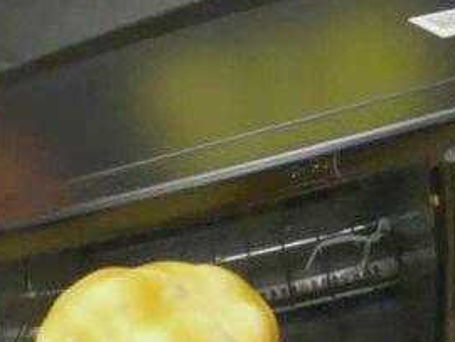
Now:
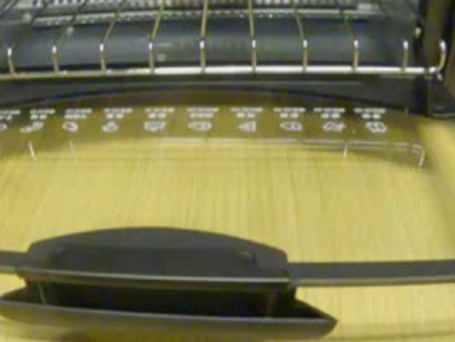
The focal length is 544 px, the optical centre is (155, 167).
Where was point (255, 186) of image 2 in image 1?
out of view
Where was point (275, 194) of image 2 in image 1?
out of view
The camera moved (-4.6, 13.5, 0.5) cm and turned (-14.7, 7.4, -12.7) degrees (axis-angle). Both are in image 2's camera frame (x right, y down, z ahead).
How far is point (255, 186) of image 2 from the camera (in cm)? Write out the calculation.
Match in image 1: out of view, so can't triangulate
Depth ~ 23.9 cm
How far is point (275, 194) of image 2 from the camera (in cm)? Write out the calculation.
Match in image 1: out of view, so can't triangulate
Depth ~ 23.4 cm
